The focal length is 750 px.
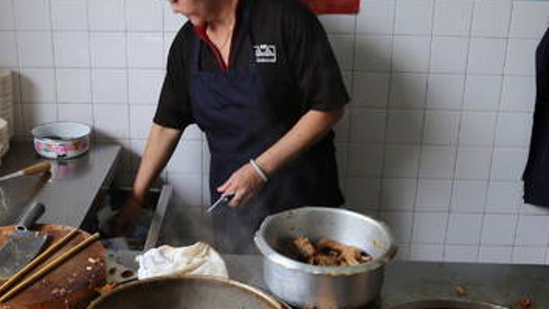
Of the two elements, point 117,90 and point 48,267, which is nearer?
point 48,267

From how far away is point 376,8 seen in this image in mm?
3453

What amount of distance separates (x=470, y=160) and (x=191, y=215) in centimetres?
139

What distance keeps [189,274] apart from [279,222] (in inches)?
11.7

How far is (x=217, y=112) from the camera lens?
3017mm

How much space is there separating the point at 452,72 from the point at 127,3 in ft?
5.01

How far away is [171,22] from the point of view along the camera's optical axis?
11.3ft

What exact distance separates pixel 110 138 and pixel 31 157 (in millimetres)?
417

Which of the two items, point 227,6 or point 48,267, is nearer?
point 48,267

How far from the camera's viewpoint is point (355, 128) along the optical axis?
3.64 m

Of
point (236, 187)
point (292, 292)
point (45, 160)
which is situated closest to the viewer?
point (292, 292)

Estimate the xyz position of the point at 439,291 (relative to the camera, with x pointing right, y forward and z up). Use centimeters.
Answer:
(45, 210, -37)

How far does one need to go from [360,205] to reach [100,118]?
1.36 metres

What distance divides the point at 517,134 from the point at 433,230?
622 mm

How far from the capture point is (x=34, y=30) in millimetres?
3464

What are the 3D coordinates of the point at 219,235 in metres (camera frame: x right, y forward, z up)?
(-0.24, 3.31, -0.36)

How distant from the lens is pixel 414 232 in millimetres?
3877

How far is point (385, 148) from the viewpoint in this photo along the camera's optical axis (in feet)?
12.1

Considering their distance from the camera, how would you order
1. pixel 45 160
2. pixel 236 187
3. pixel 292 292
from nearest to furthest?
1. pixel 292 292
2. pixel 236 187
3. pixel 45 160

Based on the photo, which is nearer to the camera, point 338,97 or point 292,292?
point 292,292

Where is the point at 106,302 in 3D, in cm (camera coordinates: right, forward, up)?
(-41, 179, -36)

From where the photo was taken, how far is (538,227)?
389 centimetres

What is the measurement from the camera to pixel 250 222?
10.3ft
